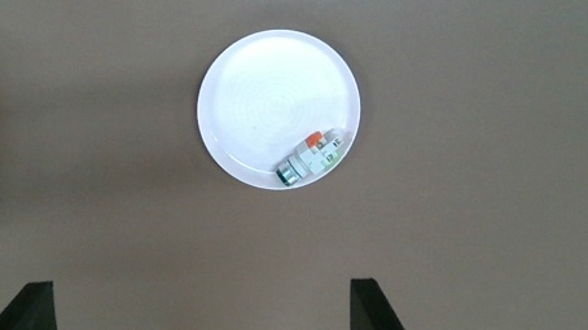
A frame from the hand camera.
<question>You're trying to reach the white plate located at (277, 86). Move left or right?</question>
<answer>It's right for the white plate located at (277, 86).</answer>
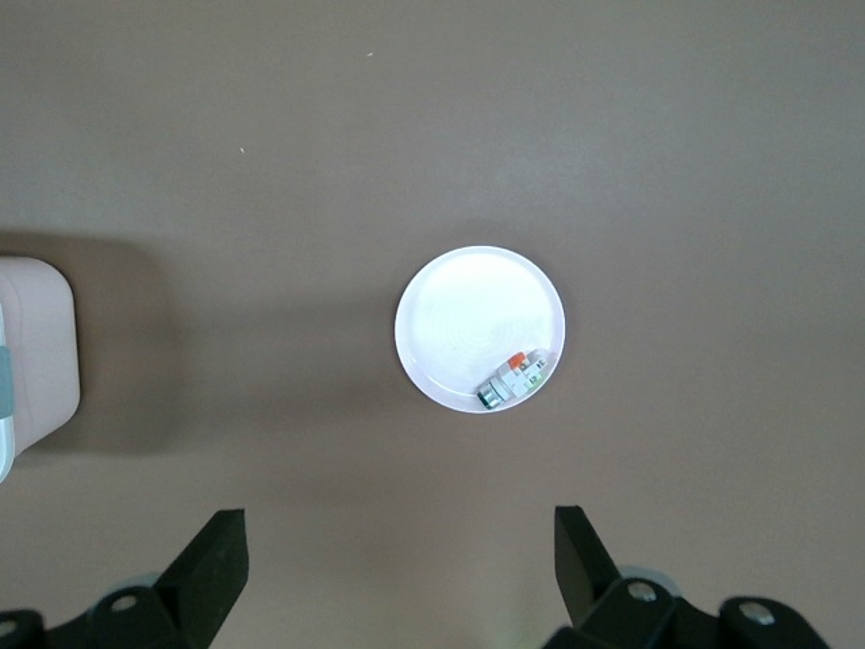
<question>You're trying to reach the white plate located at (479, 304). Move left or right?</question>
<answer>It's right for the white plate located at (479, 304).</answer>
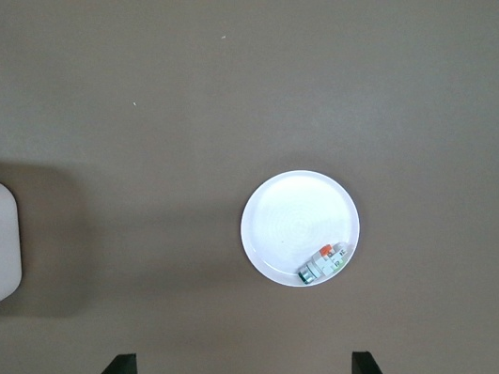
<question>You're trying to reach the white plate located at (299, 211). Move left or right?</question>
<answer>It's right for the white plate located at (299, 211).</answer>
